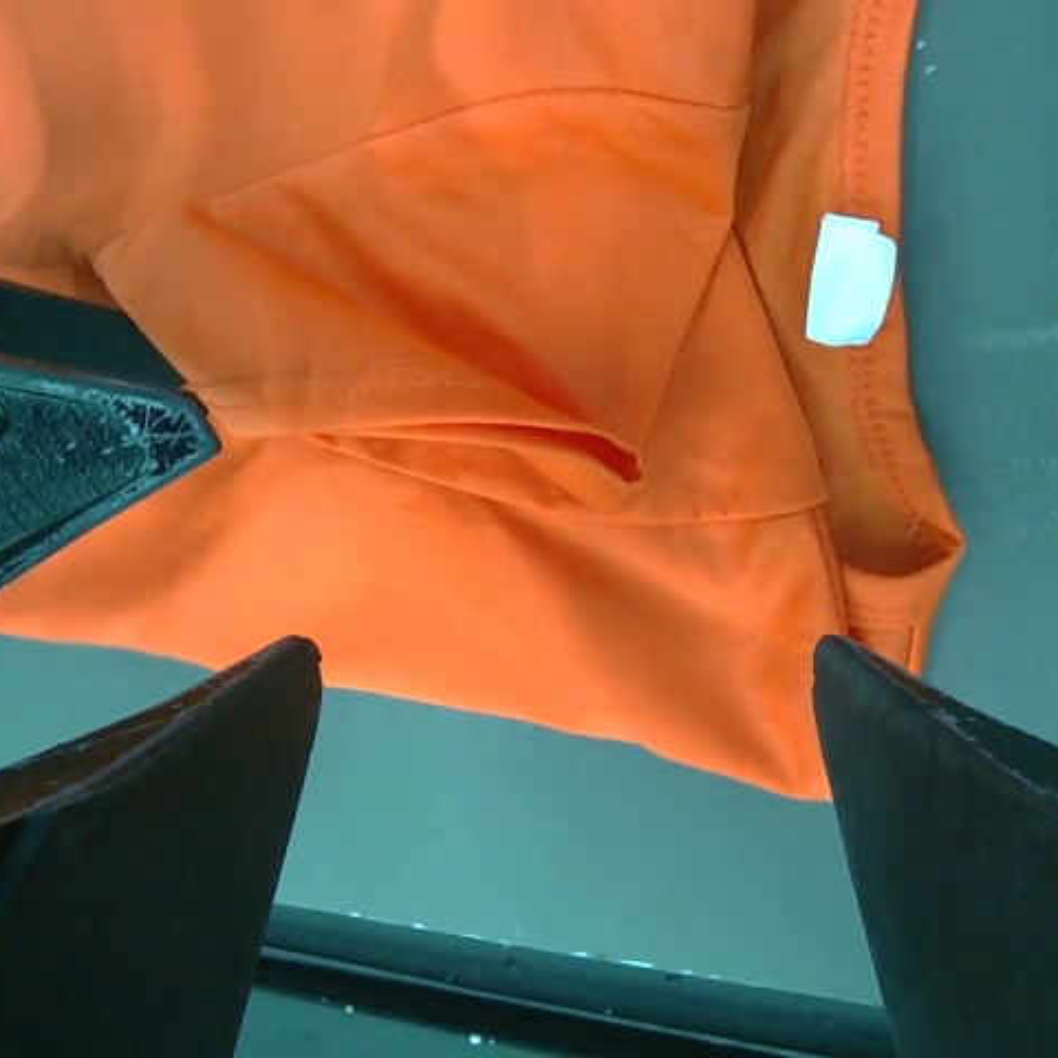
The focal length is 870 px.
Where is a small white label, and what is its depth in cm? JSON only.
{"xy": [854, 265], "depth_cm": 18.6}
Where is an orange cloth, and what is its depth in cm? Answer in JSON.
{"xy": [466, 254], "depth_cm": 21.2}
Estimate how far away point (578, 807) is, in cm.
25.8
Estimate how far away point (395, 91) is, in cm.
20.8
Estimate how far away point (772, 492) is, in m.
0.202
